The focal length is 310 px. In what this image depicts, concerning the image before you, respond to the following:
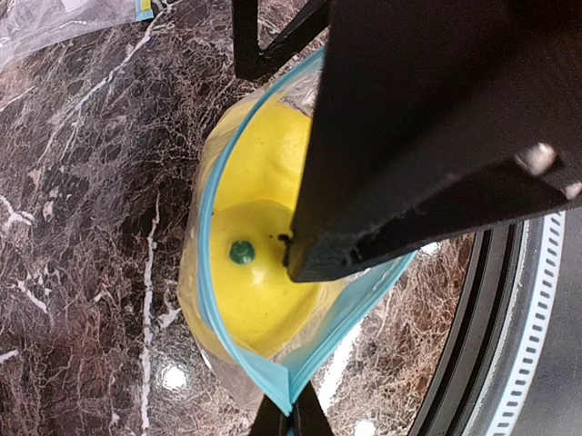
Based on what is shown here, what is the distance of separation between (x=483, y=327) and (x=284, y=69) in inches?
10.63

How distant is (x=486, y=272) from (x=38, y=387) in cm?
38.3

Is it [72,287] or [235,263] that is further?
[72,287]

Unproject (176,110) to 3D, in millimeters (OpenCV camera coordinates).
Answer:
(-82, -84, 221)

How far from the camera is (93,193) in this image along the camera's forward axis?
0.20 meters

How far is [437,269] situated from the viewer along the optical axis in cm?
21.8

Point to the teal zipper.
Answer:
[205, 236]

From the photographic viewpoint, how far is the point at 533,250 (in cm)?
22.7

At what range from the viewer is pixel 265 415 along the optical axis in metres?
0.07

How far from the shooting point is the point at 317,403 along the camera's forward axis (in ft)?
0.23

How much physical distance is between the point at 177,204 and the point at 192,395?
0.443 ft

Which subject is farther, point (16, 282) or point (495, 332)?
point (495, 332)

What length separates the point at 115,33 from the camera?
229 millimetres

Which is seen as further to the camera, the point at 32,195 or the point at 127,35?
the point at 127,35

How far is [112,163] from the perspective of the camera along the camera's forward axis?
0.21 metres

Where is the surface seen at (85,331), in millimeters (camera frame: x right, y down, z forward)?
(-145, 83, 187)

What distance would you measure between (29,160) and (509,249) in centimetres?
42.6

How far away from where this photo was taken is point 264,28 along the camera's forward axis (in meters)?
0.24
